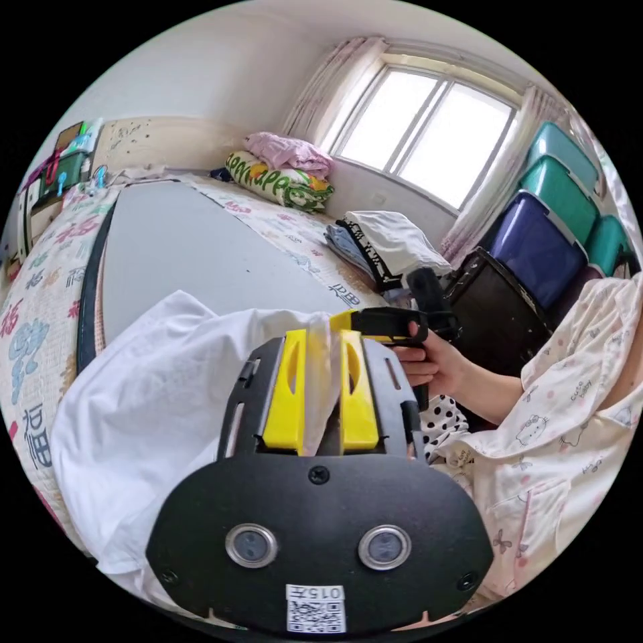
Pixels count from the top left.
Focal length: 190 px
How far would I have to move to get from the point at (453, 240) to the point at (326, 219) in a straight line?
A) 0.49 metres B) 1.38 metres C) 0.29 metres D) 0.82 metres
B
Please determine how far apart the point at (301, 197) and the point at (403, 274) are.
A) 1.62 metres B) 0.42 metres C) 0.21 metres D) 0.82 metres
A
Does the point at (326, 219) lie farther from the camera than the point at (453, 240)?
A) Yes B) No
A
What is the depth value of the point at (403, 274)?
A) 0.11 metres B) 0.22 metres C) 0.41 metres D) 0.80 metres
D
